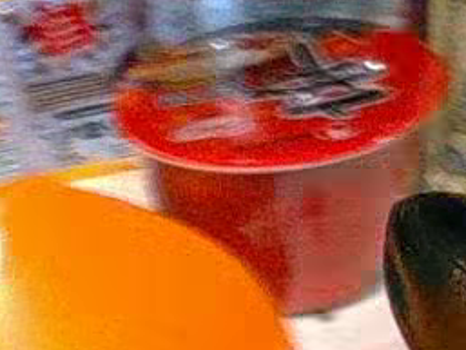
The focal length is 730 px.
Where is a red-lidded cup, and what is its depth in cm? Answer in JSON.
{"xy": [280, 140], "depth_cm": 25.7}
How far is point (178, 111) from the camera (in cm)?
29.4
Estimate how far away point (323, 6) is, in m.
0.32
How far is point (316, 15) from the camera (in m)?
0.32
